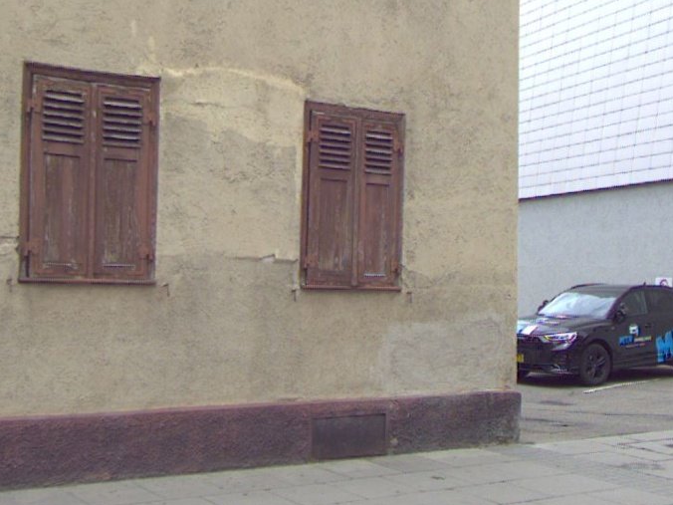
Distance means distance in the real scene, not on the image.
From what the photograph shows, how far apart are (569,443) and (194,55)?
15.2 ft

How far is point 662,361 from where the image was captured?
19.1 metres

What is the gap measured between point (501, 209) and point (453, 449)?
6.86ft

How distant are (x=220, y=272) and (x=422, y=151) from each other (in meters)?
2.17

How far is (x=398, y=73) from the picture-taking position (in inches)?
324

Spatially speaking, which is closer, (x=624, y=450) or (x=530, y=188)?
(x=624, y=450)

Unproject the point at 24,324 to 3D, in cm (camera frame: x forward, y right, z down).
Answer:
(632, -207, 46)

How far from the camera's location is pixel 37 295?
637cm

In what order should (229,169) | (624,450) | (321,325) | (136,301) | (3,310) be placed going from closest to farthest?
(3,310), (136,301), (229,169), (321,325), (624,450)

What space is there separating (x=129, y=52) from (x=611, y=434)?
18.4ft

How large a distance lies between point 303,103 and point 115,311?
2.17 meters

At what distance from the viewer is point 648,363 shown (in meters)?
18.7

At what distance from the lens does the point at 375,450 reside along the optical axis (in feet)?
26.2

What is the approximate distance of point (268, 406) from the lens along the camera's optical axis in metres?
7.44

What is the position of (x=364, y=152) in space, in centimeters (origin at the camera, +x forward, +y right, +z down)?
(799, 22, -77)

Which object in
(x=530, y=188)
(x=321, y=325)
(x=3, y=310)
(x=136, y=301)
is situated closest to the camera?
(x=3, y=310)

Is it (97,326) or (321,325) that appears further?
(321,325)

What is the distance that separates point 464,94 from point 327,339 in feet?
8.06

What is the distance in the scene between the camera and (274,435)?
291 inches

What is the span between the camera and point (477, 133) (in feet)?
28.7

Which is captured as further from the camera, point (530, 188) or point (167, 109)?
point (530, 188)

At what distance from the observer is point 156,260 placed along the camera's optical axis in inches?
271

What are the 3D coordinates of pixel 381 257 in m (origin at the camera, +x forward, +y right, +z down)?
(8.09, 0.35, 0.04)
